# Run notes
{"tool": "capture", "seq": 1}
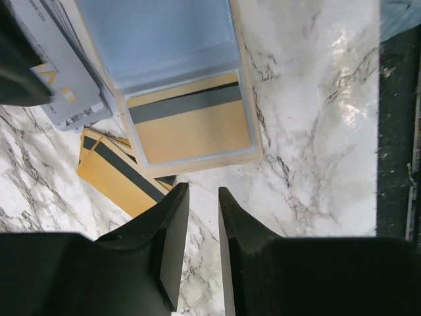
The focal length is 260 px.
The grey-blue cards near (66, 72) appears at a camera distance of 0.191 m.
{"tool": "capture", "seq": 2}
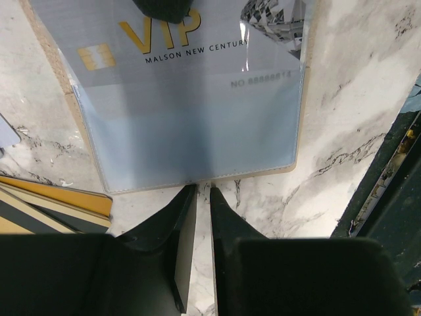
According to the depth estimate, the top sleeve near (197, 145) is 0.124 m from the camera.
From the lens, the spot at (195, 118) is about 0.115 m away.
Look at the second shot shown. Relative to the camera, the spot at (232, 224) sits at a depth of 0.088 m.
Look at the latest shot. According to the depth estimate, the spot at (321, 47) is 0.105 m from the camera.
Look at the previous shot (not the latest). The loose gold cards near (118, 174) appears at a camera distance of 0.230 m.
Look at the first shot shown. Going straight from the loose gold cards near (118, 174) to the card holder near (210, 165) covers 0.085 m.
